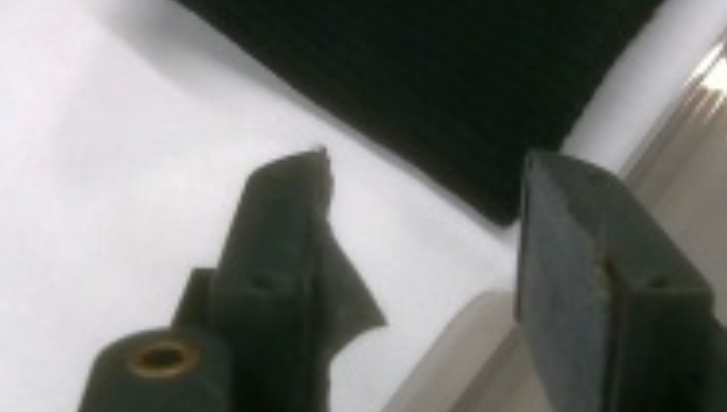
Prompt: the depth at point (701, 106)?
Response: 0.146 metres.

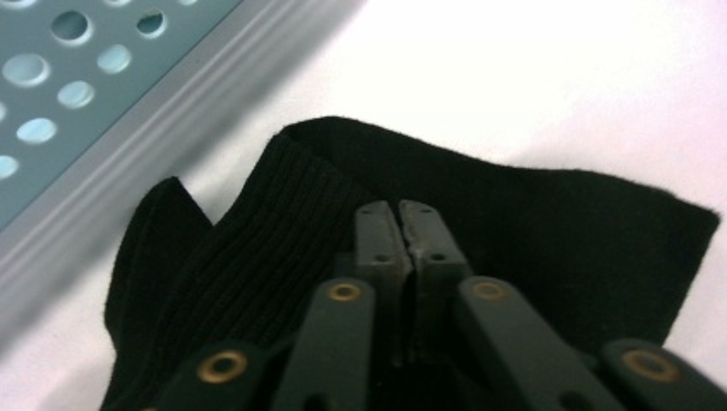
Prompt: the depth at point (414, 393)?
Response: 0.078 metres.

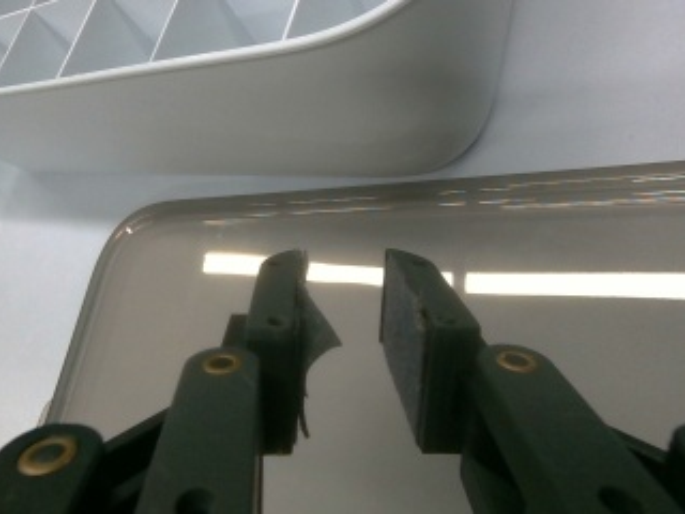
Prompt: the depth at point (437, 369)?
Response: 0.076 metres.

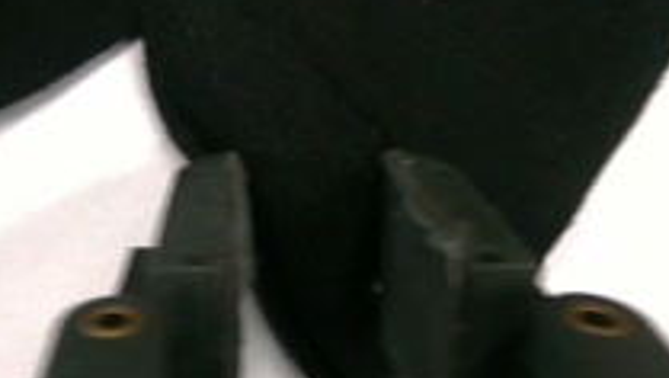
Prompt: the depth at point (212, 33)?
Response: 0.093 metres.

